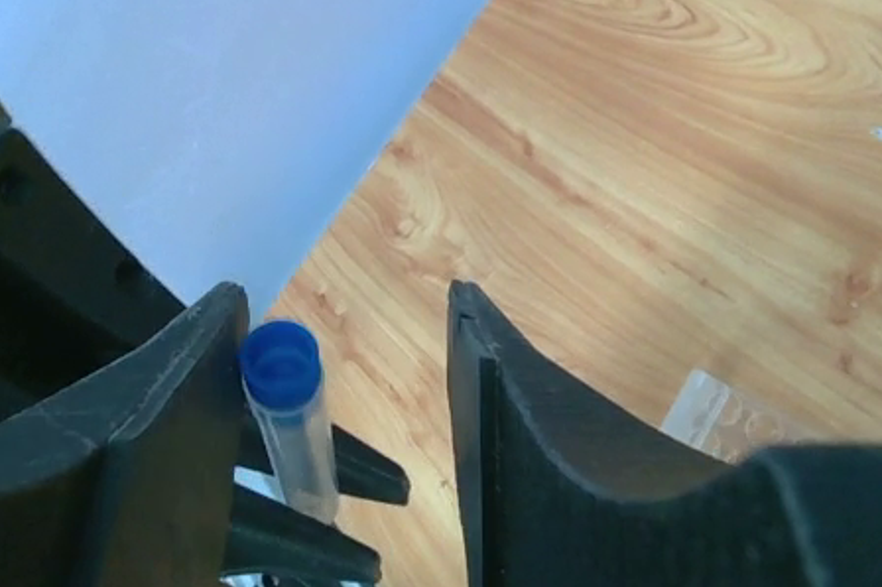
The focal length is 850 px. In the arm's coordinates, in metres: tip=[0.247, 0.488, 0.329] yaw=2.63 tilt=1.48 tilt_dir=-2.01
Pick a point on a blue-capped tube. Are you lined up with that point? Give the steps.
Blue-capped tube: pixel (282, 373)
Going straight down, the gripper lands at: (839, 555)
Offset right in the image: about -0.003 m
Offset up in the image: about -0.015 m (measured in the arm's xy plane; from this camera angle, the point appears above the landing spot)
Image right, in the arm's axes = (cos(yaw), sin(yaw)) = (cos(2.63), sin(2.63)) = (-0.872, 0.490)
Image up, in the arm's axes = (-sin(yaw), cos(yaw)) = (-0.490, -0.872)
Move = offset right * image right + offset up * image up = -0.003 * (-0.872, 0.490) + (-0.015) * (-0.490, -0.872) = (0.010, 0.012) m
Target = tip + move = (0.247, 0.488) + (0.010, 0.012) = (0.257, 0.500) m
Length of the move = sqrt(0.010^2 + 0.012^2) = 0.016 m
Lined up (within 0.02 m)? 0.016 < 0.02, so yes
